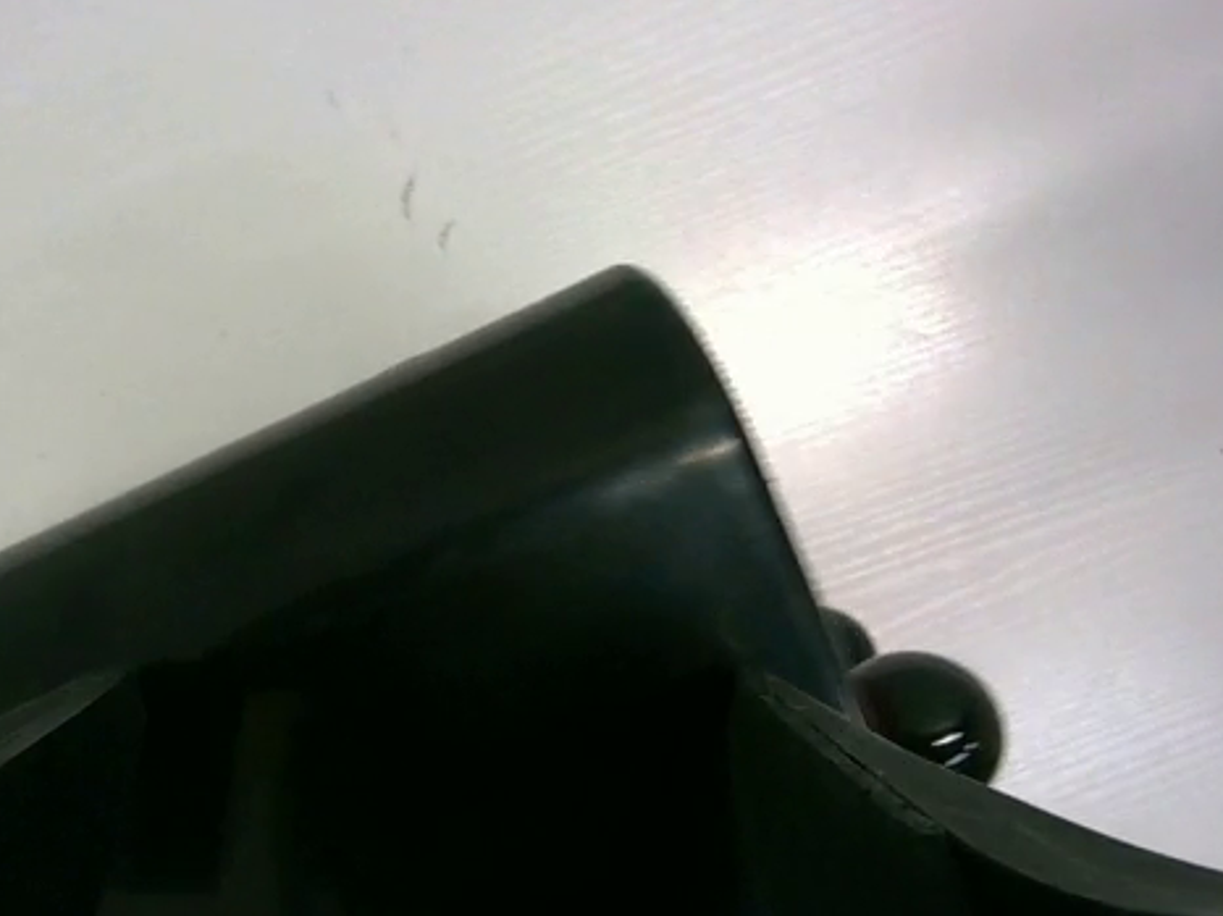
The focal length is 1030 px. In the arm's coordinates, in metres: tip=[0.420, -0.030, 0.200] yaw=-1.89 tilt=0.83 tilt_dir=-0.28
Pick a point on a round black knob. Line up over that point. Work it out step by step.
Round black knob: pixel (925, 702)
Spot straight below the gripper: (428, 687)
Offset right in the picture ≈ 0.085 m
Offset up in the picture ≈ -0.008 m
Picture right, in the arm's axes = (cos(yaw), sin(yaw)) = (cos(-1.89), sin(-1.89)) = (-0.314, -0.949)
Picture up, in the arm's axes = (-sin(yaw), cos(yaw)) = (0.949, -0.314)
Move = offset right × picture right + offset up × picture up = 0.085 × (-0.314, -0.949) + (-0.008) × (0.949, -0.314) = (-0.034, -0.078) m
Goal = tip + move = (0.420, -0.030) + (-0.034, -0.078) = (0.386, -0.108) m
Distance to move = √((-0.034)² + (-0.078)²) = 0.085 m
Lined up to begin with (within 0.02 m)? 0.085 ≥ 0.02, so no
